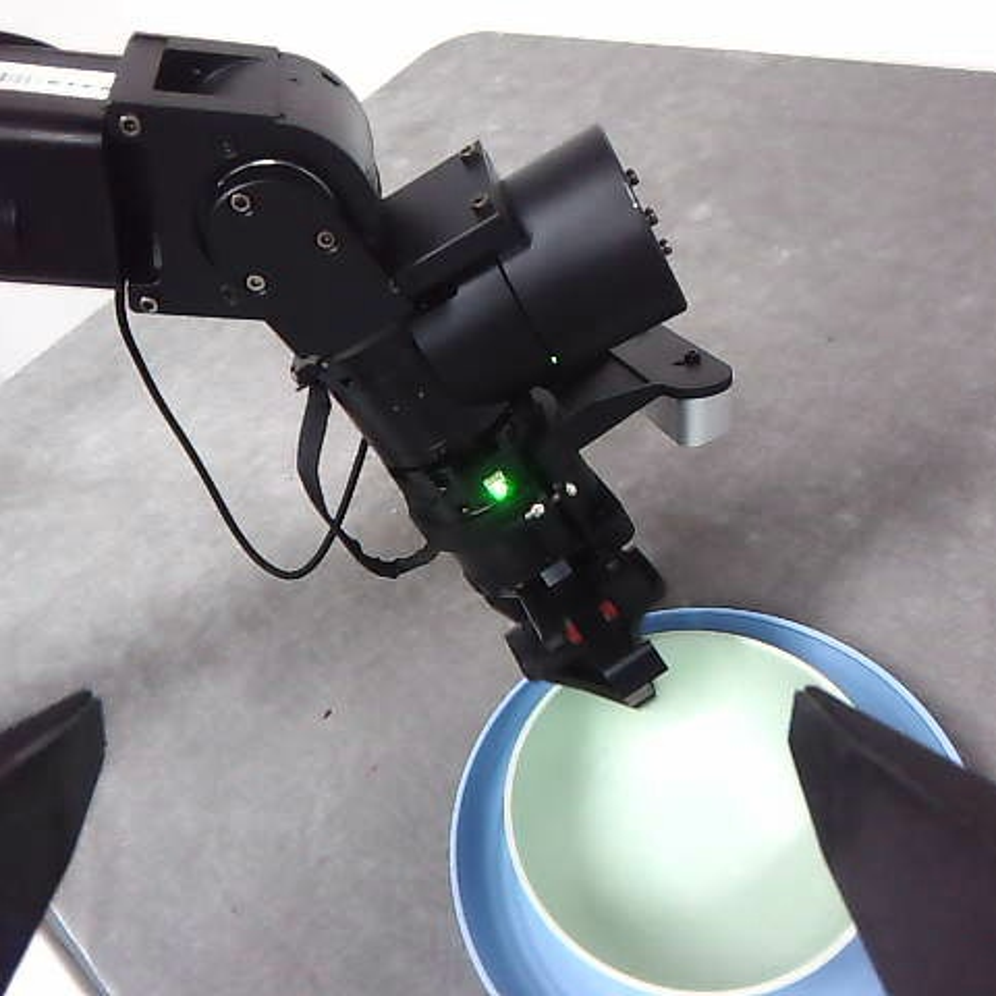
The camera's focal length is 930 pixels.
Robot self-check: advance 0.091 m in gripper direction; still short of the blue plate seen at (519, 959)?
Yes.
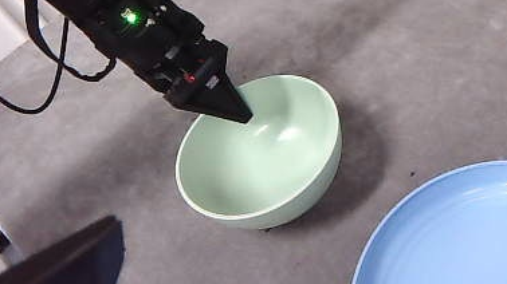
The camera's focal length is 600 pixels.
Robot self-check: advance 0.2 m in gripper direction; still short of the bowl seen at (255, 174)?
Yes.
